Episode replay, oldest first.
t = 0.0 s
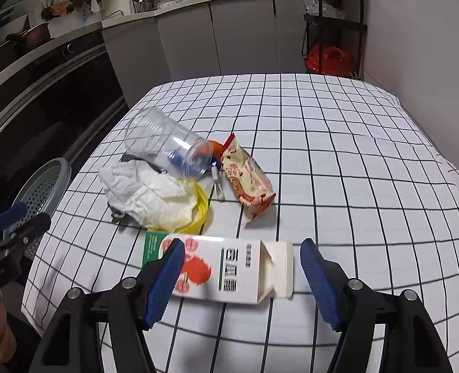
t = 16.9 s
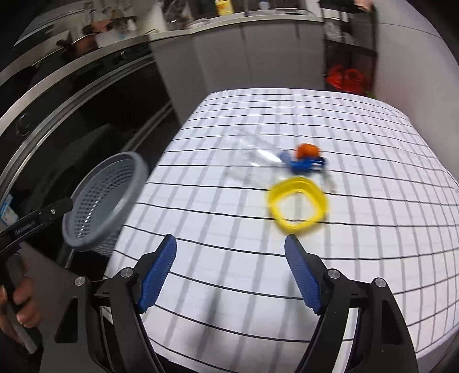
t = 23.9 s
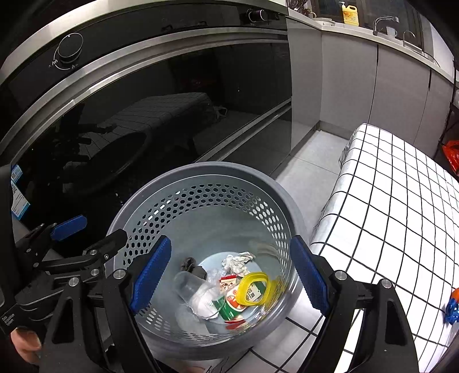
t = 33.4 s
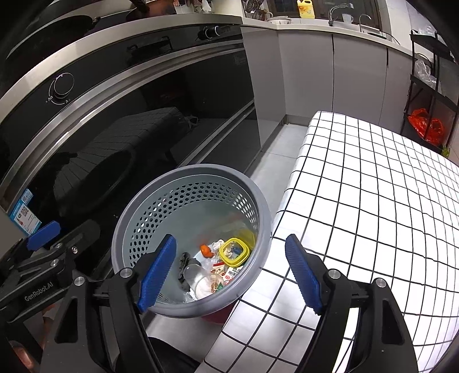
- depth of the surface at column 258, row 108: 31.2 inches
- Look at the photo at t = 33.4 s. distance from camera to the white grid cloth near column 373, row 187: 9.6 inches
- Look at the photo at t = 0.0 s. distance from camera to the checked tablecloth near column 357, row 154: 9.8 inches
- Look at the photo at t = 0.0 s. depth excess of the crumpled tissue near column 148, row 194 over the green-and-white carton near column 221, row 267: 2.2 inches
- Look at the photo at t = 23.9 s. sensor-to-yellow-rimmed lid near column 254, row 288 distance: 13.0 inches
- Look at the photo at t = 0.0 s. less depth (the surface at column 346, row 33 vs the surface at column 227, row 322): The surface at column 227, row 322
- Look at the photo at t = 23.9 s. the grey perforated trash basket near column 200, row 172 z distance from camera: 11.0 inches
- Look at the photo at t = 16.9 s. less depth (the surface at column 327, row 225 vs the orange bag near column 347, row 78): The surface at column 327, row 225
